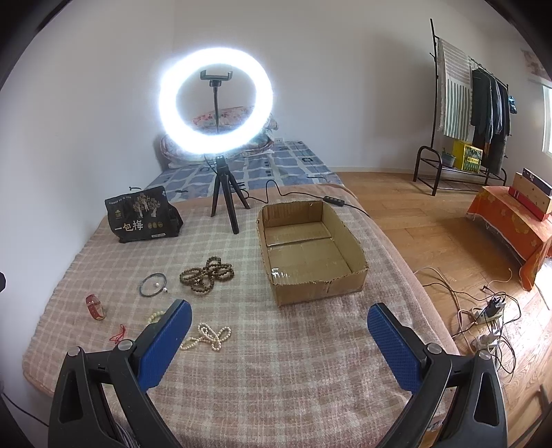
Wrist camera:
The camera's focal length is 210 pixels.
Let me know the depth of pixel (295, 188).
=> approx. 75.7 cm
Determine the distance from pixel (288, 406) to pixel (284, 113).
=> approx. 182.9 cm
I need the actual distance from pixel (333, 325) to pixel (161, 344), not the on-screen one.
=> approx. 29.5 cm
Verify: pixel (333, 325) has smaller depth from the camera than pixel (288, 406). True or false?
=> false
